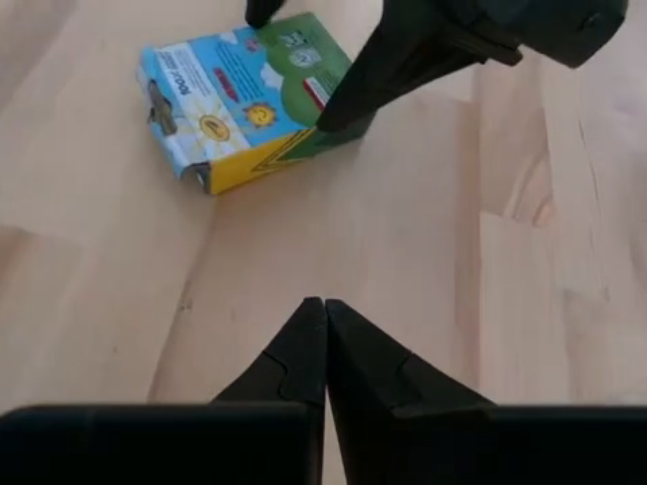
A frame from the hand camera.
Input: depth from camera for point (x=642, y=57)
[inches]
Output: 13.9 inches
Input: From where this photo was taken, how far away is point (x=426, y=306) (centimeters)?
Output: 21.0 centimeters
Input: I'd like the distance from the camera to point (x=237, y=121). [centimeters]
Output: 19.6 centimeters
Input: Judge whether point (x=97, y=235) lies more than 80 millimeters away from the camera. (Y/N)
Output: Y
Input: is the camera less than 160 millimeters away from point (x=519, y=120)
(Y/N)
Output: N
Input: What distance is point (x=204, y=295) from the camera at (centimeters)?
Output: 18.4 centimeters
